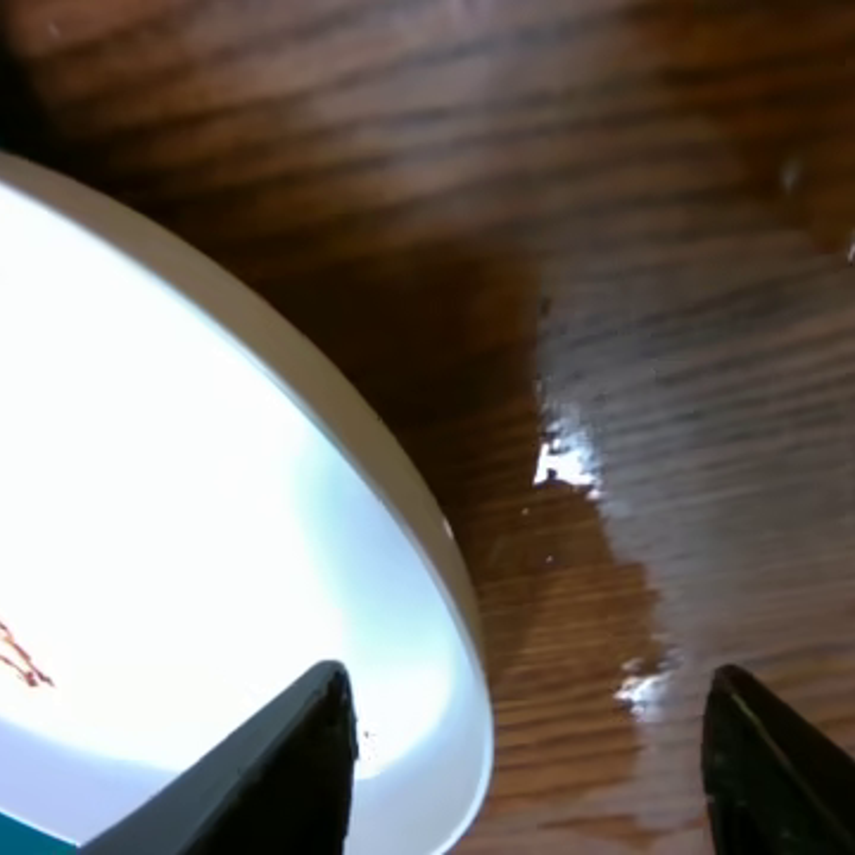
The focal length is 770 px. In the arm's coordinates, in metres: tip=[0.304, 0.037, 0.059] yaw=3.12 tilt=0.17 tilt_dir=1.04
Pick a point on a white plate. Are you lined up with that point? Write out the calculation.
White plate: at (86, 464)
Where the gripper would land: (555, 419)
Gap right in the picture: about -0.097 m
Gap up in the picture: about -0.012 m
Picture right, in the arm's axes = (cos(yaw), sin(yaw)) = (cos(3.12), sin(3.12)) = (-1.000, 0.022)
Picture up, in the arm's axes = (-sin(yaw), cos(yaw)) = (-0.022, -1.000)
Move = gap right * picture right + gap up * picture up = -0.097 * (-1.000, 0.022) + (-0.012) * (-0.022, -1.000) = (0.097, 0.010) m
Target = tip + move = (0.304, 0.037) + (0.097, 0.010) = (0.401, 0.047) m
Length of the move = sqrt(0.097^2 + 0.010^2) = 0.098 m
Lined up (within 0.02 m)? 0.098 >= 0.02, so no
